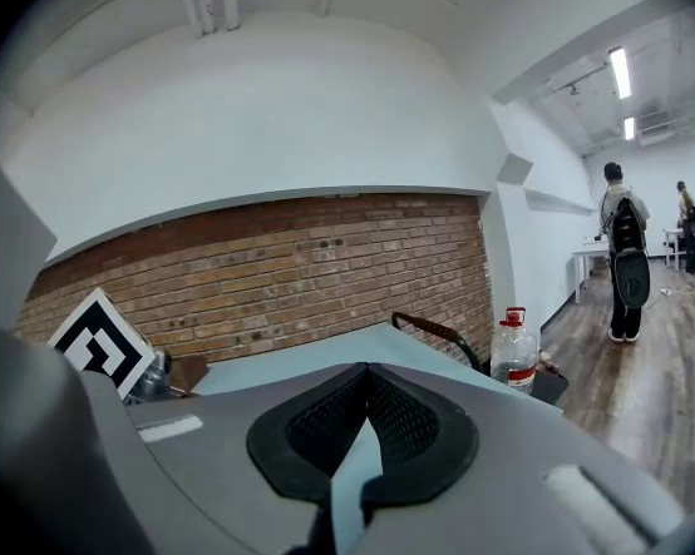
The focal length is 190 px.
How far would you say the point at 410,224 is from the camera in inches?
38.47

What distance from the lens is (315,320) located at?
850 millimetres

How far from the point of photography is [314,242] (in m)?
0.85

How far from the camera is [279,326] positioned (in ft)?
2.66

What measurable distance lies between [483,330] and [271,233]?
1.46 m

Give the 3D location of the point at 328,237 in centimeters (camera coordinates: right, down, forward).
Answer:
(-9.1, -18.6, 86.6)

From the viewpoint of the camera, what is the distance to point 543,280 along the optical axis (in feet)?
4.46

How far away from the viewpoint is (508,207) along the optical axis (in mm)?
960

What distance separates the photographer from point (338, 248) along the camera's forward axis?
0.88 meters

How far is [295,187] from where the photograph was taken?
69.3cm

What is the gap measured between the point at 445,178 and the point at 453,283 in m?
0.62

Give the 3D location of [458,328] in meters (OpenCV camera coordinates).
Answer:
(0.698, 0.333, 1.061)

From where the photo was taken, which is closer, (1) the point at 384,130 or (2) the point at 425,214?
(1) the point at 384,130

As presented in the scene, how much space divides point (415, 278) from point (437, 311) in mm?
245

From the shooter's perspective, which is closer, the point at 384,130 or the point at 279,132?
the point at 279,132

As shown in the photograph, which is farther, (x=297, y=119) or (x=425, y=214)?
(x=425, y=214)

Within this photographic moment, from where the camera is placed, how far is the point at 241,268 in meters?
0.77

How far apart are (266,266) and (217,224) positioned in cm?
29.1

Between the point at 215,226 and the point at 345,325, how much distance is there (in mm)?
742

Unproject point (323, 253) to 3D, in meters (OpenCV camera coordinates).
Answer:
(-0.112, -0.109, 0.861)

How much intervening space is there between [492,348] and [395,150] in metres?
1.16
